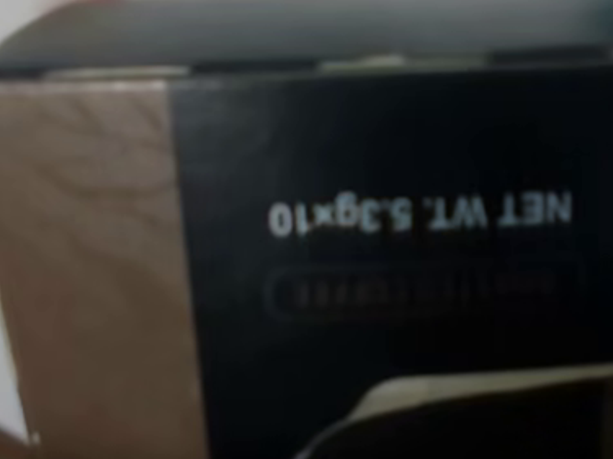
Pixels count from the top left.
Please tell me the depth of the spot at x=2, y=124 as seen from the camera.
Options: 0.033 meters | 0.065 meters
0.065 meters
How far away from the viewer does the spot at x=375, y=258 sit?
Options: 0.068 meters | 0.037 meters
0.068 meters
How far away from the viewer does the spot at x=154, y=317 sit?
Options: 0.070 meters | 0.046 meters
0.070 meters
I'd like the distance from the camera to the spot at x=40, y=319.
Options: 0.154 meters | 0.071 meters
0.071 meters
Distance from camera to the spot at x=429, y=152: does it exceed 0.03 meters?
Options: No | Yes
Yes
